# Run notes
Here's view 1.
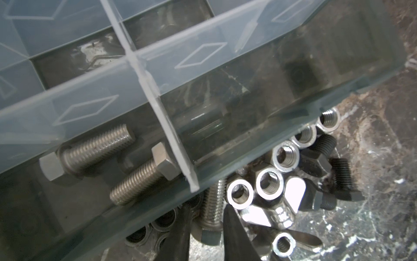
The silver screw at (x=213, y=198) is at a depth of 108mm.
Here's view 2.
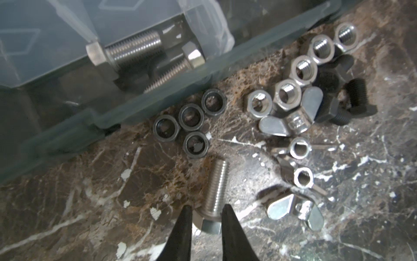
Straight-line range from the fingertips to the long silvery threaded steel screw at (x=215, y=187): 25mm.
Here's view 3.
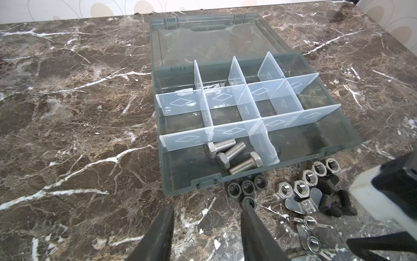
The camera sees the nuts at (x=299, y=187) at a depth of 231mm.
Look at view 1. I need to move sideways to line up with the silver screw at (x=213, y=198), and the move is 5mm right.
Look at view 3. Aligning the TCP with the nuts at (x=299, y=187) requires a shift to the right.
